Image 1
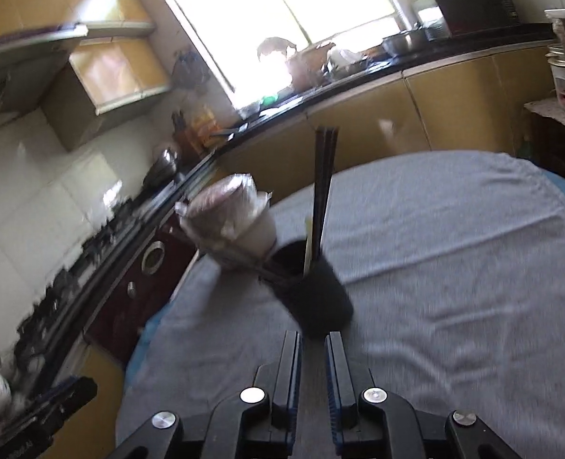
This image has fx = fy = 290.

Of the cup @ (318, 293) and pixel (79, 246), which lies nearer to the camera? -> the cup @ (318, 293)
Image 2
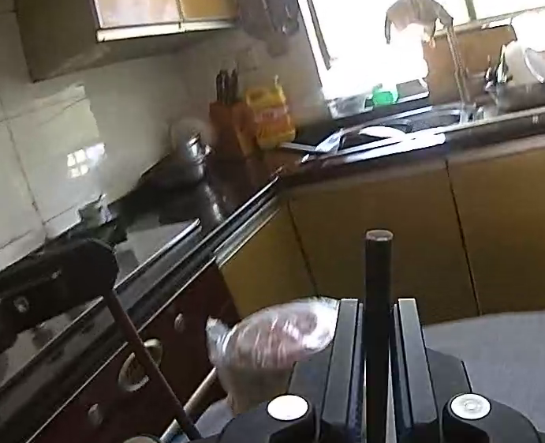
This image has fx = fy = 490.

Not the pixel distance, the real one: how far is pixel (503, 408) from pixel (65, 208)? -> 140.2 cm
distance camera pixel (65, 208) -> 131.9 cm
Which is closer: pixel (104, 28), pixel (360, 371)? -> pixel (360, 371)
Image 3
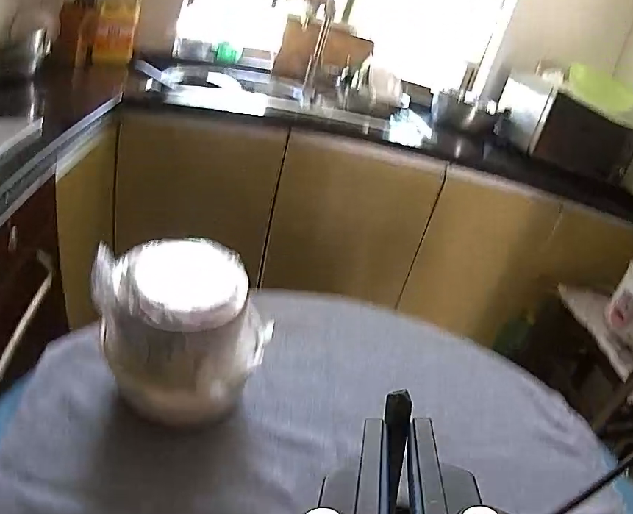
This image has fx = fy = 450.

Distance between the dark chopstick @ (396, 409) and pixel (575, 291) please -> 143.9 cm
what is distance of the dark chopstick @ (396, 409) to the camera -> 12.4 cm
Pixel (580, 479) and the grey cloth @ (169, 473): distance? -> 52.6 cm
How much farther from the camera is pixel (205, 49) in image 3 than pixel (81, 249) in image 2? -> 131.1 cm
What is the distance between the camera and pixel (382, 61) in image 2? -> 165.2 cm
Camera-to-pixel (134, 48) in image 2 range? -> 139.9 cm
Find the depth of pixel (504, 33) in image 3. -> 148.9 cm
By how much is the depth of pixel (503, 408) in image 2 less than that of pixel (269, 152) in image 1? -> 115.3 cm
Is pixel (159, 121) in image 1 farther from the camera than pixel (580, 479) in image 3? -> yep
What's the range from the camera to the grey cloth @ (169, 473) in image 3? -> 41.1 cm
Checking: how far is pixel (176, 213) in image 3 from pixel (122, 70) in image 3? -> 54.1 cm
